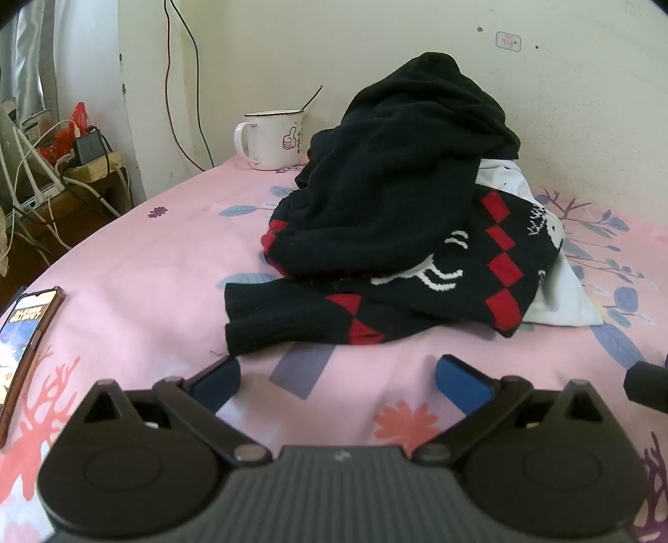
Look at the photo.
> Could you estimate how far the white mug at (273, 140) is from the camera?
42.9 centimetres
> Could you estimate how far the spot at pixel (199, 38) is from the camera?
45.2 centimetres
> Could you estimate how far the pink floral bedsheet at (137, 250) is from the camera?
26.9 centimetres
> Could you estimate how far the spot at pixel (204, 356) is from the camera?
17.4 centimetres
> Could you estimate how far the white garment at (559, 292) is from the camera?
18.9 centimetres
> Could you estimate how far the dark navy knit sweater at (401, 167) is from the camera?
18.1 centimetres
